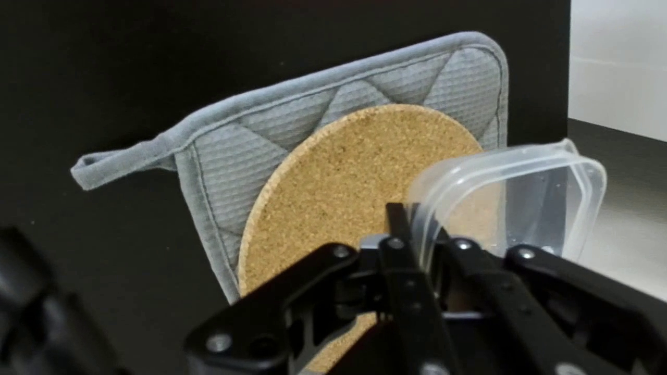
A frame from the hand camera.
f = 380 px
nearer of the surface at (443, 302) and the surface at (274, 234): The surface at (443, 302)
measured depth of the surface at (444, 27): 22.1 cm
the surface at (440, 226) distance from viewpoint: 14.6 cm
